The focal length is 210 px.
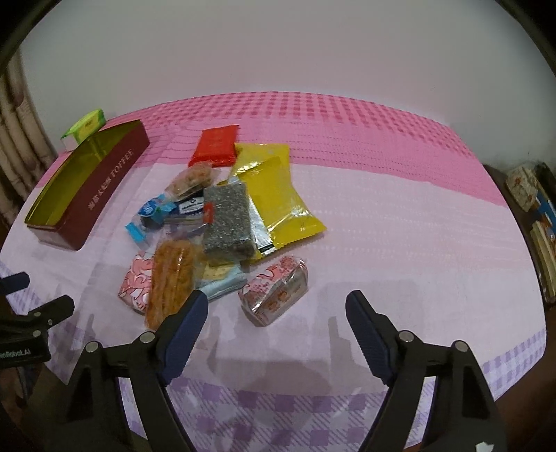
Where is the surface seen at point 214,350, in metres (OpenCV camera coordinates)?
(-0.046, 0.084, 0.137)

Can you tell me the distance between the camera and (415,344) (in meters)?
0.060

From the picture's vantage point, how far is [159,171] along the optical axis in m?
0.255

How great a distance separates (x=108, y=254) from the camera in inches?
7.23

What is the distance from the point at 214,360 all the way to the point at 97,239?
20.6 centimetres

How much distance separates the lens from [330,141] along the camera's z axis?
0.285 m

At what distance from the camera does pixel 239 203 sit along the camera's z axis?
0.159 m

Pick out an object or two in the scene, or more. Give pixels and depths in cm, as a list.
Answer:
- grey block (228,217): 15.3 cm
- yellow bag (278,194): 19.6 cm
- pink cake (278,288): 13.5 cm
- red pack (215,146): 26.1 cm
- blue-wrapped sweet (149,212): 18.2 cm
- orange stick pack (170,278): 13.5 cm

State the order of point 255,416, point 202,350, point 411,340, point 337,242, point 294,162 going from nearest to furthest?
point 411,340
point 255,416
point 202,350
point 337,242
point 294,162

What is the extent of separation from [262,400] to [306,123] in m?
0.365

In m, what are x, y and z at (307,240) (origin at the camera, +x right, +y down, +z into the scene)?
(0.027, 0.004, 0.190)

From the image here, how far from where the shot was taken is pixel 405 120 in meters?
0.360

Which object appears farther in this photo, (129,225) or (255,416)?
(129,225)

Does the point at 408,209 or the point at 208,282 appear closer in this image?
the point at 208,282

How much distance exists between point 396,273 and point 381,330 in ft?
0.387

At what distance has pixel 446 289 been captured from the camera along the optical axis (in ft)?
0.511

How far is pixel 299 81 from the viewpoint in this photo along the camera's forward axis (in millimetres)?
396

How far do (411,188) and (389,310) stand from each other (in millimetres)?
167
